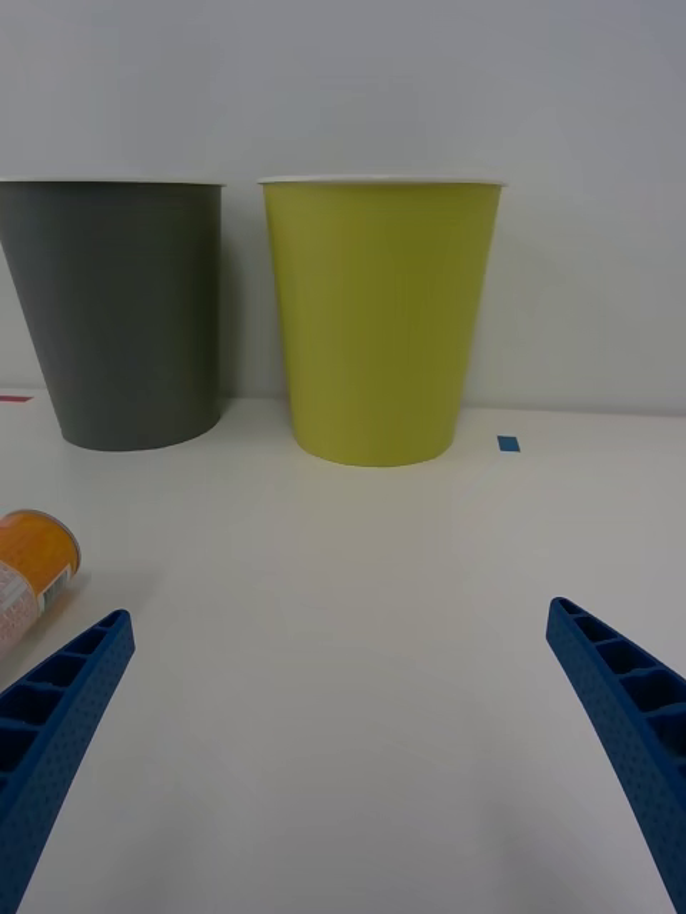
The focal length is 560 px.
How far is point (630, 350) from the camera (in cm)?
59.9
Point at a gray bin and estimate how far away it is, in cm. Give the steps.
Position in the image: (122, 309)
Edges: (110, 182), (110, 449)
Apparent span = 449 - 182 = 267 px
Physical span ≈ 22.8 cm
Depth = focal length * physical span / apparent span = 560 * 22.8 / 267 = 47.8 cm
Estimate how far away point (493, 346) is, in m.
0.613
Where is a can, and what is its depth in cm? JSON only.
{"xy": [36, 560], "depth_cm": 29.2}
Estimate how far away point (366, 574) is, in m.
0.352
